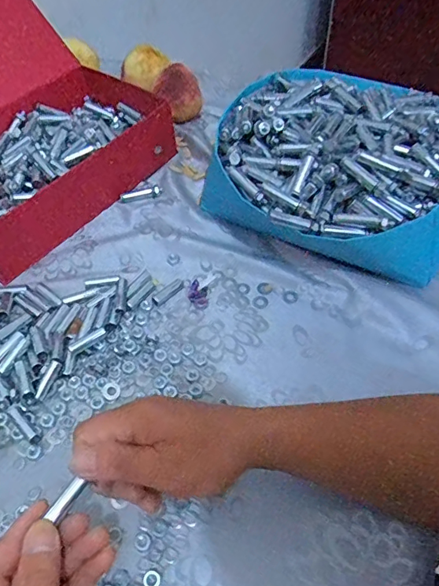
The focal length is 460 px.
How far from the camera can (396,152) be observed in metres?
0.484

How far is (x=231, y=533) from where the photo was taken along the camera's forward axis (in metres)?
0.351

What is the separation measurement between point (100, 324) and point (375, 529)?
311 mm

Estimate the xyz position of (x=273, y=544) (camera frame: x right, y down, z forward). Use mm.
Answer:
(42, 195, 346)

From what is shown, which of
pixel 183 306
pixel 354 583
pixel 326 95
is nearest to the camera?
pixel 354 583

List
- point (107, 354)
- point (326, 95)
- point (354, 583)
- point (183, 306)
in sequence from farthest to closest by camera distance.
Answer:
point (326, 95) > point (183, 306) > point (107, 354) > point (354, 583)

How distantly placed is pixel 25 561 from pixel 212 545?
14.9 centimetres

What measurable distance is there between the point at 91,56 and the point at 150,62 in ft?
0.406

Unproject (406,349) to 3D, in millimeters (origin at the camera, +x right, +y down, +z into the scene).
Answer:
(184, 56, 453)

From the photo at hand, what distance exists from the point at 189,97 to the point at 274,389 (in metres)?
0.447

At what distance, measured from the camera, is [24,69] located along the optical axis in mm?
626

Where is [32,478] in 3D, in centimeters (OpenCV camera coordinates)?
(-16.1, 16.0, 38.2)

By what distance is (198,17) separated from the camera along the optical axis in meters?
1.028

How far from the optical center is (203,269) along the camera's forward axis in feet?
1.722

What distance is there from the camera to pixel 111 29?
119.0 cm

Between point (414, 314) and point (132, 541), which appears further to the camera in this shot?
point (414, 314)

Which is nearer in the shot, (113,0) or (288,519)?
(288,519)

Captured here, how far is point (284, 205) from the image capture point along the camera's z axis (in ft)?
1.491

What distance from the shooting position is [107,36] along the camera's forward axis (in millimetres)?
1208

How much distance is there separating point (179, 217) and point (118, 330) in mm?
179

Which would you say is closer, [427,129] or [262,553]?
[262,553]

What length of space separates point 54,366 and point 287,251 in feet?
0.912

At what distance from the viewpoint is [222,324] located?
18.91 inches
